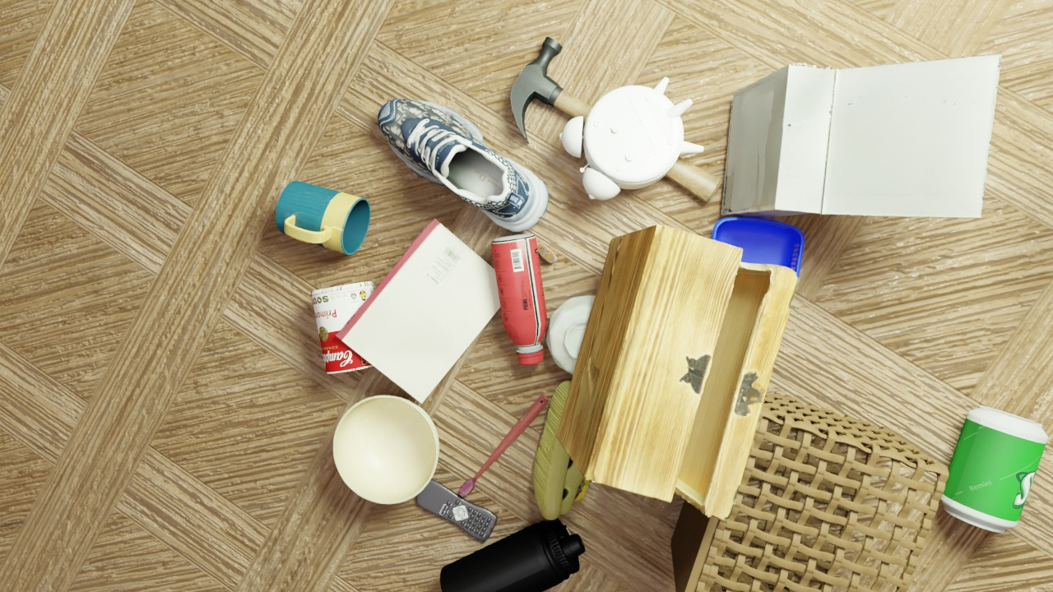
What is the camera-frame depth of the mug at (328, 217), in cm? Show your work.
Edge pixels: (277, 203), (367, 230)
True span across the view ≈ 13.1 cm
Span in the image = √((367 - 277)² + (230 - 203)²) = 94 px
Focal length ≈ 750 px
Depth = focal length × true span / span in the image = 750 × 13.1 / 94 = 104.5 cm
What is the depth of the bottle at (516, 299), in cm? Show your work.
Edge pixels: (511, 234), (533, 364)
True span across the view ≈ 18.0 cm
Span in the image = √((533 - 511)² + (364 - 234)²) = 132 px
Depth = focal length × true span / span in the image = 750 × 18.0 / 132 = 102.3 cm
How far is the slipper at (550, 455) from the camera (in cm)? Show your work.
Edge pixels: (569, 381), (549, 519)
True span across the view ≈ 19.1 cm
Span in the image = √((569 - 549)² + (519 - 381)²) = 139 px
Depth = focal length × true span / span in the image = 750 × 19.1 / 139 = 103.1 cm
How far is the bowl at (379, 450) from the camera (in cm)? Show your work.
Edge pixels: (386, 395), (386, 505)
True span across the view ≈ 15.6 cm
Span in the image = 505 - 395 = 110 px
Depth = focal length × true span / span in the image = 750 × 15.6 / 110 = 106.4 cm
